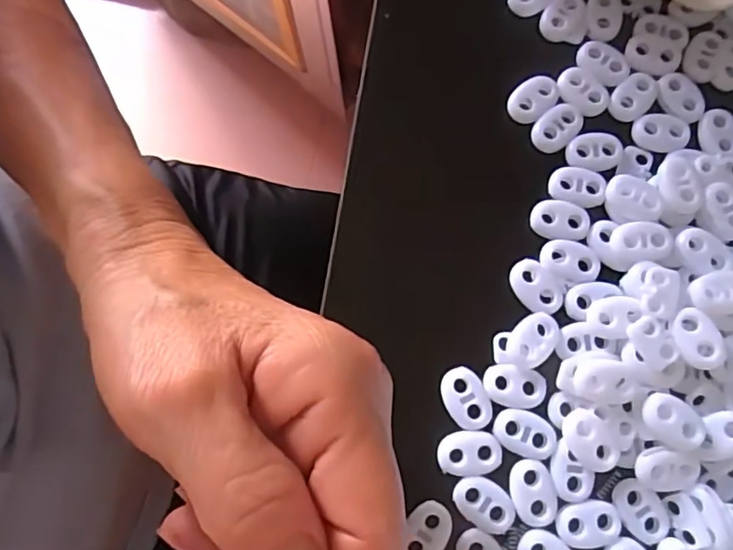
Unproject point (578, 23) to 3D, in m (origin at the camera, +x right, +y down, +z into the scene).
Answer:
(0.088, -0.104, 0.242)

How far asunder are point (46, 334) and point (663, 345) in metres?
0.262

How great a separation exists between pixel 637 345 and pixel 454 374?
66 mm

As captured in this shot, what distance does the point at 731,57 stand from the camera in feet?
0.777

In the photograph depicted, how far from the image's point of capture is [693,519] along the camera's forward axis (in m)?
0.199

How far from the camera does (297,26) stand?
2.631 ft

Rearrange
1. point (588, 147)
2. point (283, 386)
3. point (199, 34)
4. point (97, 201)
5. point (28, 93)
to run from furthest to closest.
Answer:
point (199, 34), point (588, 147), point (28, 93), point (97, 201), point (283, 386)

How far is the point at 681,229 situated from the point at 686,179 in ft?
0.062

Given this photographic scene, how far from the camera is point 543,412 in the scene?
0.695ft

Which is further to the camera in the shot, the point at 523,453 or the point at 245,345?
the point at 523,453

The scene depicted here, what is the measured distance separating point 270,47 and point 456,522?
0.839 metres

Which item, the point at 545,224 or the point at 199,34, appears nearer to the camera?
the point at 545,224

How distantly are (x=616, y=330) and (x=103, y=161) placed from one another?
0.182 m

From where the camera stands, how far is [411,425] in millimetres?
216

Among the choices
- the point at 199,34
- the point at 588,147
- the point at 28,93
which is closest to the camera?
the point at 28,93

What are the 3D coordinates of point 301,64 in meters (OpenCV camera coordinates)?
(-0.096, -0.311, 0.888)

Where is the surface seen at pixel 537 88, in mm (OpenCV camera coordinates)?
(70, -76, 238)

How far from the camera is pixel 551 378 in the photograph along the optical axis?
8.37 inches

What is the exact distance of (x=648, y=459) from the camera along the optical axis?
20.1cm

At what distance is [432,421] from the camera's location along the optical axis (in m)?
0.214

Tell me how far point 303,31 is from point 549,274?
0.688 metres

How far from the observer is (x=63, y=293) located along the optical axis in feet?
0.952

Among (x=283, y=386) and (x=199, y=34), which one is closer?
(x=283, y=386)
